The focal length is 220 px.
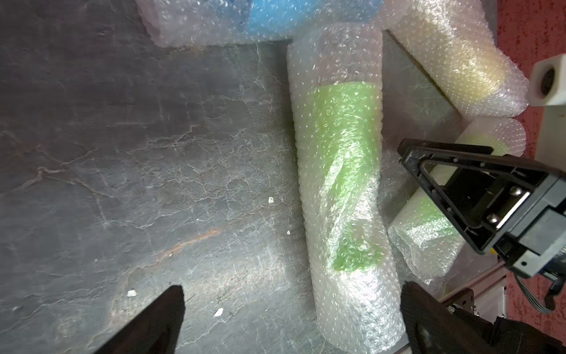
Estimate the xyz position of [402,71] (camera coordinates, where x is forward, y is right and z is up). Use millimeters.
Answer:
(355, 200, 164)

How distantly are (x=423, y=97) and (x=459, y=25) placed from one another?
0.12m

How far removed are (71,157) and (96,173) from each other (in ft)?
0.06

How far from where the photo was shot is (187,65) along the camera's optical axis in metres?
0.21

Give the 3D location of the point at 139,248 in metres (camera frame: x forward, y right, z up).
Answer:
(0.196, -0.121, -0.056)

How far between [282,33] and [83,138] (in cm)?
18.4

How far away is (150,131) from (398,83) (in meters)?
0.36

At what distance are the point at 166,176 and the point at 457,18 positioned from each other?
0.40 meters

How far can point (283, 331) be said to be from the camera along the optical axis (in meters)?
0.26

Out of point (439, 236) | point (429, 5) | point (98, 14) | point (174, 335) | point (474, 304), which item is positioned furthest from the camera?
point (474, 304)

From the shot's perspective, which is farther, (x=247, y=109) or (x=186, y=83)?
(x=247, y=109)

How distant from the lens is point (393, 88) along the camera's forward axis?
344mm

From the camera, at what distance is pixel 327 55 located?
199 mm

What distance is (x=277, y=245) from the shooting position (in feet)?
0.84

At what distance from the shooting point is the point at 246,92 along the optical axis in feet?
0.76

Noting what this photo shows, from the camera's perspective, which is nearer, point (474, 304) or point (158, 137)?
point (158, 137)

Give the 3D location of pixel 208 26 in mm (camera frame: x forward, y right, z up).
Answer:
(162, -54, 103)

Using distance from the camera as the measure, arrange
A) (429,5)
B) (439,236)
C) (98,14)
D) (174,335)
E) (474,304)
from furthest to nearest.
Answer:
(474,304)
(439,236)
(429,5)
(98,14)
(174,335)

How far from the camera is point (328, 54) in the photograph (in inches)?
7.82

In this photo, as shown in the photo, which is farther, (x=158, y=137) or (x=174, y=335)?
(x=158, y=137)

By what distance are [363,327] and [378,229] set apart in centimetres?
9.0

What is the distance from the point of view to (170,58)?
199 millimetres

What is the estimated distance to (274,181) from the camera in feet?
0.82
